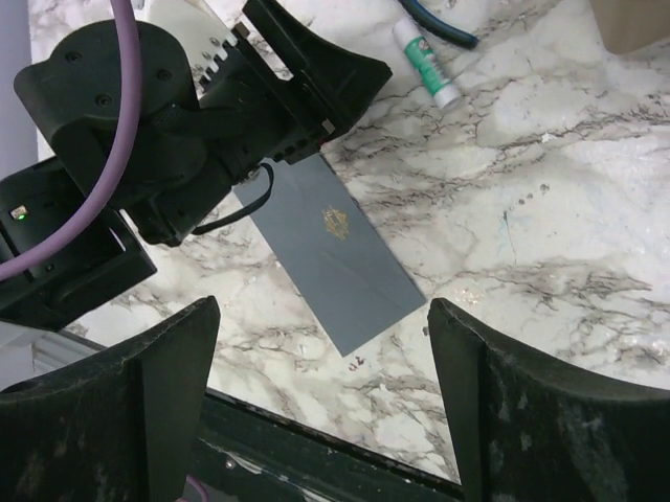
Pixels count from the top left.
Operator: Which is the more distant of point (138, 99) and point (205, 403)?
a) point (138, 99)
b) point (205, 403)
Robot: b) point (205, 403)
Operator: Determine whether point (296, 215) or point (521, 405) is closer to the camera.
a) point (296, 215)
b) point (521, 405)
Robot: b) point (521, 405)
Operator: I'd like to know which is nearer the camera: point (481, 58) or point (206, 136).
a) point (481, 58)
b) point (206, 136)
Robot: b) point (206, 136)
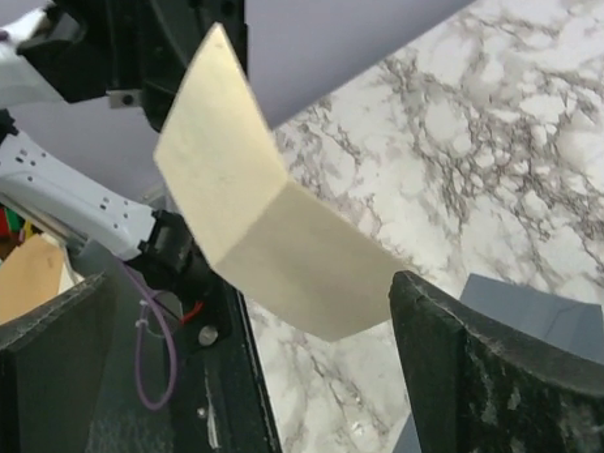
Operator: Which is the more distant of point (24, 78) and point (523, 123)?
a) point (24, 78)
b) point (523, 123)
Robot: b) point (523, 123)
Operator: Determine whether point (179, 312) or point (180, 72) is closer to the camera.
a) point (180, 72)
b) point (179, 312)
Robot: a) point (180, 72)
